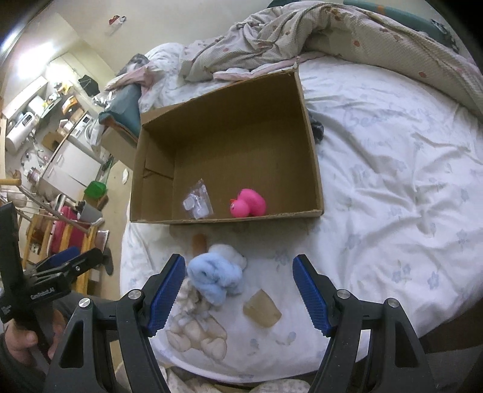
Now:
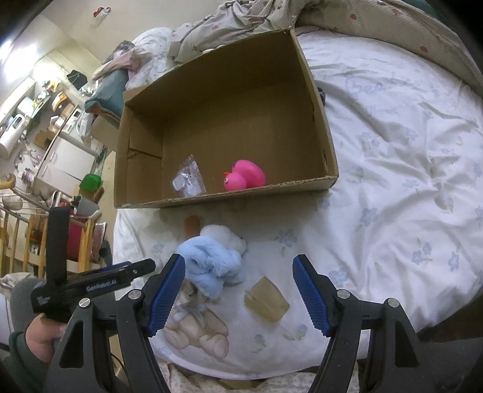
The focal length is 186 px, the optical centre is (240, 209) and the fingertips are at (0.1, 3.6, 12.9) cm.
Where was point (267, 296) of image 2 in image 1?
[262, 306]
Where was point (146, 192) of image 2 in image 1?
[159, 210]
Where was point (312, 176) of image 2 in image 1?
[302, 209]
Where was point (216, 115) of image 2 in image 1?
[225, 144]
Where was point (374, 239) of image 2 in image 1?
[357, 261]
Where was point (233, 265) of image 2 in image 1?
[235, 278]
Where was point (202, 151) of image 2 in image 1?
[210, 175]
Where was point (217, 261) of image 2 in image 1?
[223, 274]
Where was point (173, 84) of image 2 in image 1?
[188, 113]
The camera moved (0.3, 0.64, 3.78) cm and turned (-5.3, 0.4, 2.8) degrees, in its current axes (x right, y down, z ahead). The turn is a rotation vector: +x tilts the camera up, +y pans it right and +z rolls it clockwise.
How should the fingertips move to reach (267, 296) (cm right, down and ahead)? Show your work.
Match in image 1: (262, 306)
Lens distortion: too large to triangulate
Estimated depth ≈ 18.8 cm
Right of the camera ≈ 3.0 cm
Down from the camera ≈ 9.6 cm
Offset = (right, down, depth) - fingertips = (3.0, 9.6, 18.8) - (0.1, 3.6, 12.9) = (2.9, 6.0, 5.9) cm
Would the fingertips close on that exact spot? no
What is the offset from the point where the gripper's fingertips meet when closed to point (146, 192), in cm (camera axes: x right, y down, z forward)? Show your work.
Match in image 1: (159, 210)
Lens distortion: too large to triangulate
Estimated depth ≈ 28.6 cm
Right of the camera ≈ -15.9 cm
Down from the camera ≈ -2.8 cm
Offset = (right, down, depth) - fingertips = (-15.9, -2.8, 28.6) - (0.1, 3.6, 12.9) = (-16.0, -6.4, 15.7) cm
Would the fingertips close on that exact spot? no
